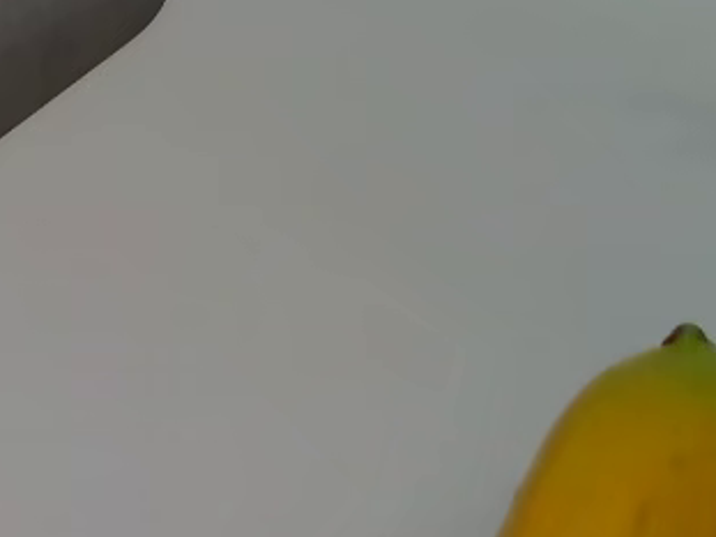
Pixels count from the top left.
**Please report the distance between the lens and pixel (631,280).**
40.0 centimeters.

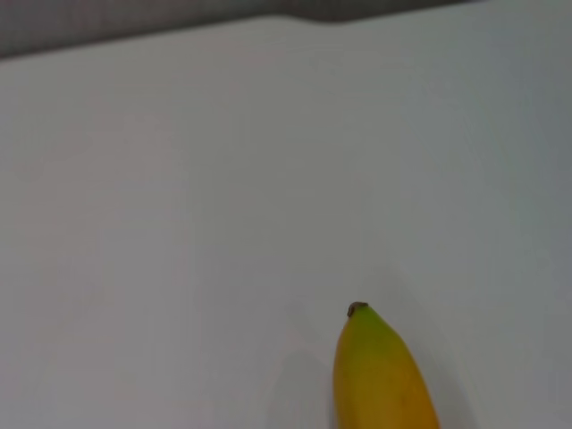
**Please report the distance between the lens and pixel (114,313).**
27.5 centimeters.

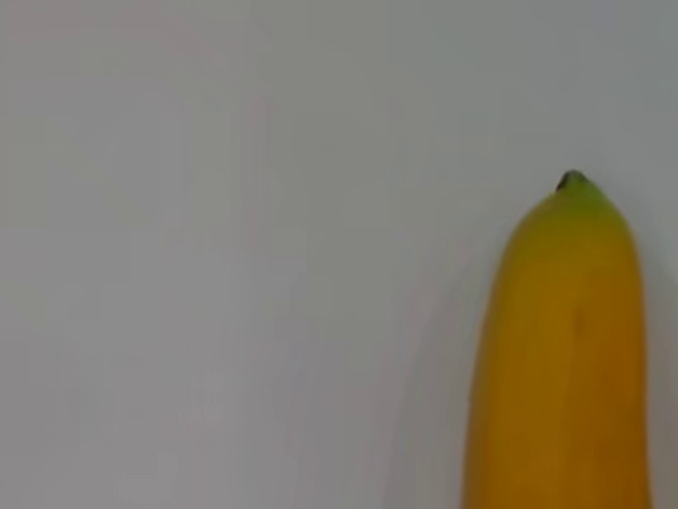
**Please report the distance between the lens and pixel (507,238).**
27.7 centimeters.

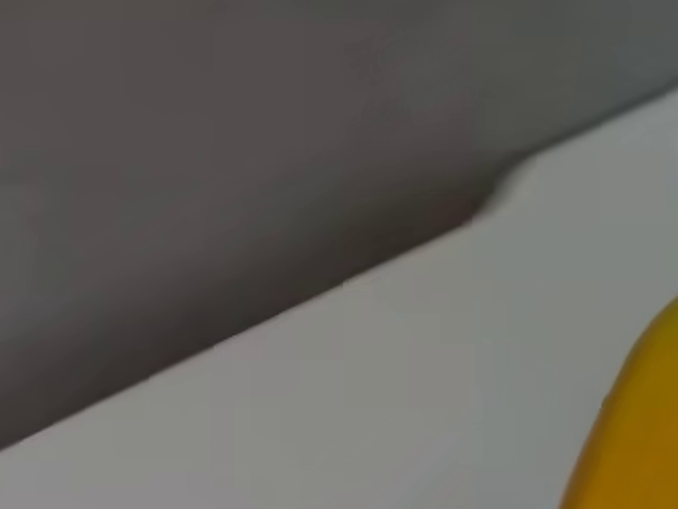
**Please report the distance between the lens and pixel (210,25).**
44.4 centimeters.

